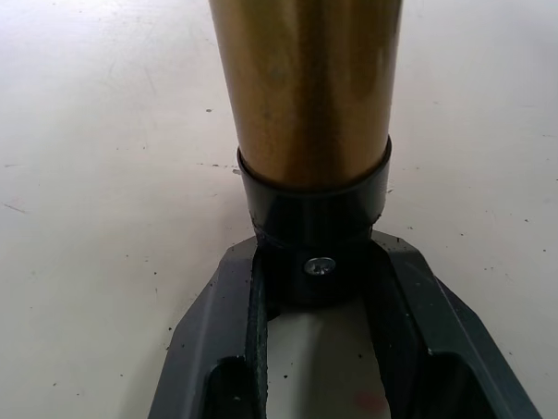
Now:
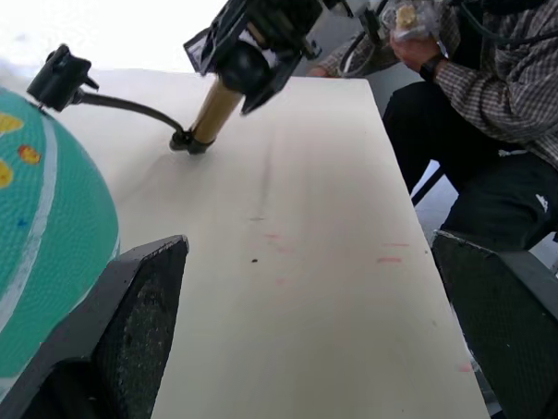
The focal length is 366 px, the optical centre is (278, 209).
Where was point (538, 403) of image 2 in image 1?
on the gripper
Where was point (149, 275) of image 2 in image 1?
on the gripper
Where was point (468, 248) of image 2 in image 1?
on the gripper
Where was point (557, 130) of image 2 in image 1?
out of view
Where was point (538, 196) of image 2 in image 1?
out of view
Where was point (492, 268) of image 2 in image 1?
on the gripper
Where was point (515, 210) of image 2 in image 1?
out of view
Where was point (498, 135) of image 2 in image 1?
out of view
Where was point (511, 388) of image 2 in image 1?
on the gripper
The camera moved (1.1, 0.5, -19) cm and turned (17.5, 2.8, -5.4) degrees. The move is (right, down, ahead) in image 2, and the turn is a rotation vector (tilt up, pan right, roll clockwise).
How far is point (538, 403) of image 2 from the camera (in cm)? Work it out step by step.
Match in image 1: it moves with the camera, so can't triangulate
Depth ≈ 6.3 cm
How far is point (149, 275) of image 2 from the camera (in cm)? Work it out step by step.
Match in image 1: it moves with the camera, so can't triangulate
Depth ≈ 7.5 cm
